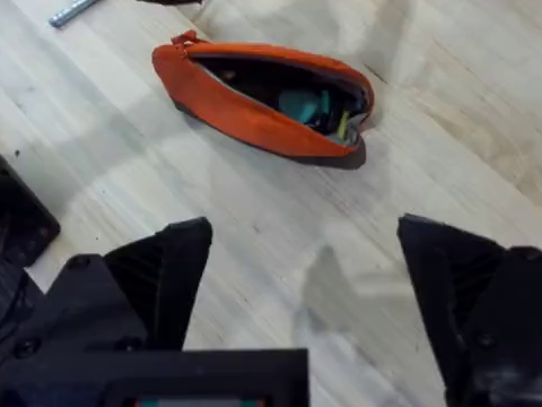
- pixel 252,234 distance from lens: 45.5 centimetres
- farther item, pixel 37,179 vs pixel 486,199: pixel 37,179
- farther-by pixel 233,346 vs pixel 541,149: 6.8 centimetres
- pixel 317,278 depth (from camera): 43.2 centimetres
